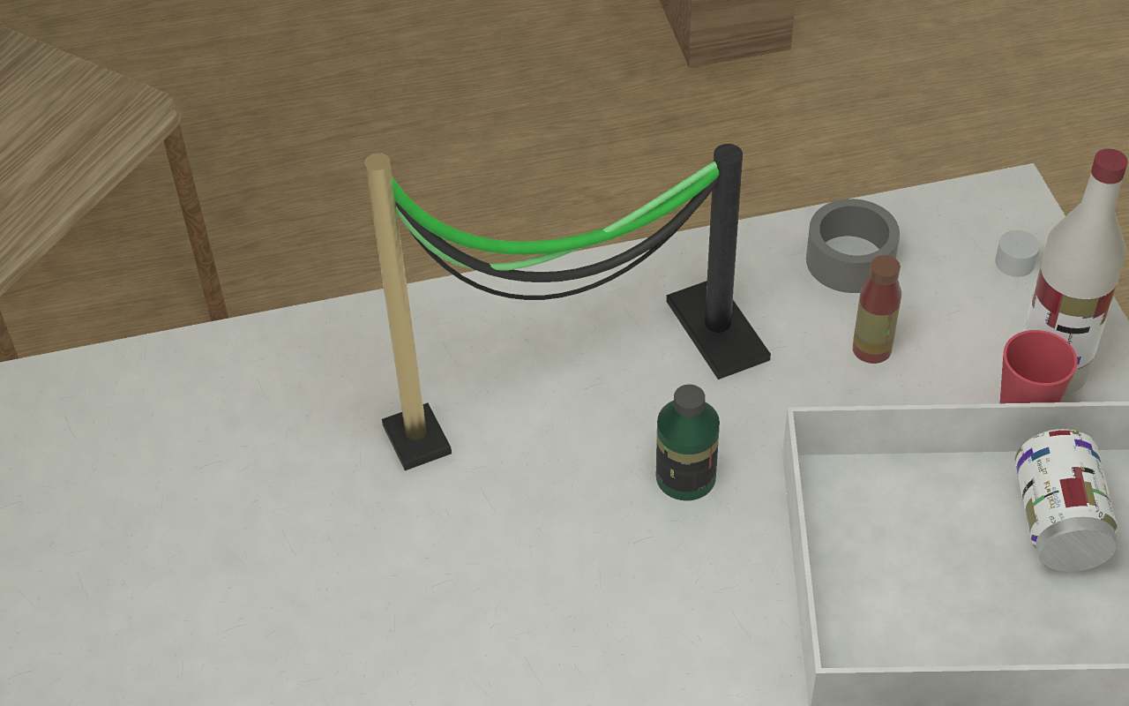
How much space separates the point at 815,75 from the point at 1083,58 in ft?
1.581

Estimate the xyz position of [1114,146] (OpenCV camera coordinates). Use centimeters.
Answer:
(93.7, -35.1, 304.5)

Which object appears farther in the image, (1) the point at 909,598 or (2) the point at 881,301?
(2) the point at 881,301

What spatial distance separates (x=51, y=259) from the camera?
2.935 m

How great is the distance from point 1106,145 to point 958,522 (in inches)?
58.60

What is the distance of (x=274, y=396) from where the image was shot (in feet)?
6.206

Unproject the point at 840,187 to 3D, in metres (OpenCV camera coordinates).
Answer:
(0.462, -0.277, 2.998)

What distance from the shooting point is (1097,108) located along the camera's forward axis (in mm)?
3109

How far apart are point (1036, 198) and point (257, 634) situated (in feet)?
3.315

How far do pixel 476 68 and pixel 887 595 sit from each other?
174.6 cm

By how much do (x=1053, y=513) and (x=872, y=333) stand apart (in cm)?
28.7

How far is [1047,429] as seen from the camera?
5.869 feet

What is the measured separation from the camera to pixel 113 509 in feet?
5.909

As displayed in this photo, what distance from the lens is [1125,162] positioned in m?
1.659

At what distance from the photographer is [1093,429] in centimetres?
178.9

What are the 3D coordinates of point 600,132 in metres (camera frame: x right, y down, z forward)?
(0.062, -0.382, 3.100)

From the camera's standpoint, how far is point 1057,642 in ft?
5.481

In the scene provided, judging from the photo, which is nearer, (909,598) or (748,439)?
(909,598)

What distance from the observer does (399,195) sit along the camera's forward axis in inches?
62.18

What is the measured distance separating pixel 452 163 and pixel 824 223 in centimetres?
118.8
